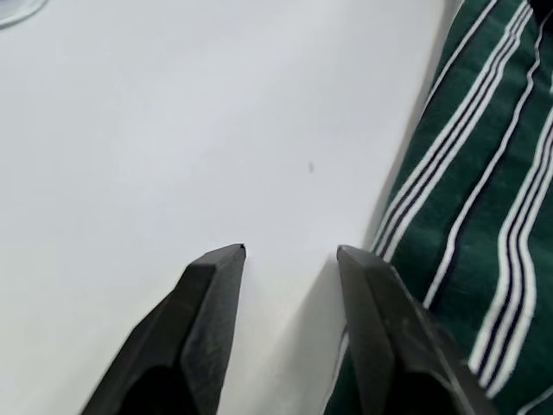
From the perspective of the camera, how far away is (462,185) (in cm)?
11.0

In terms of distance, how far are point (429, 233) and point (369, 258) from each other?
39 millimetres

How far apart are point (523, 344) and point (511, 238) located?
0.041m

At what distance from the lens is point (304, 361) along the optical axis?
0.094 meters

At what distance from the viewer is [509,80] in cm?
13.7

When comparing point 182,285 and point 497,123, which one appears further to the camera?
point 497,123

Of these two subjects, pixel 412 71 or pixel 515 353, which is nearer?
pixel 515 353

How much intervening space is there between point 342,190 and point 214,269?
0.230 ft

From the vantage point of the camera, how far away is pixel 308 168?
0.409 feet

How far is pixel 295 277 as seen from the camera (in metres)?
0.105

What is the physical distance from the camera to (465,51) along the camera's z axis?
0.144m

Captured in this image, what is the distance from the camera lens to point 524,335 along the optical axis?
8.0 centimetres

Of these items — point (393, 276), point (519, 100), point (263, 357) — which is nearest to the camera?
point (393, 276)

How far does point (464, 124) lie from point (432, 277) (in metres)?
0.082

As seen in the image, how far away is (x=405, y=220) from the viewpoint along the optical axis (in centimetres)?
10.3

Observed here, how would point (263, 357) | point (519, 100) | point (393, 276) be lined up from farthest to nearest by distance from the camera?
1. point (519, 100)
2. point (263, 357)
3. point (393, 276)

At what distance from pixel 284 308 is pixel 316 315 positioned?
0.041 feet

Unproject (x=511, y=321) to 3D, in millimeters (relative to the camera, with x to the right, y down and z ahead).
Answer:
(73, 30, 82)

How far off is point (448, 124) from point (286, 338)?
0.122m

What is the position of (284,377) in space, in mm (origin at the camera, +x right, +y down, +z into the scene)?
(1, 53, 92)

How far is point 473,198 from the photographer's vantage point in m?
0.108

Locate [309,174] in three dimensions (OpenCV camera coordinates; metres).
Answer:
(0.013, -0.024, 0.124)
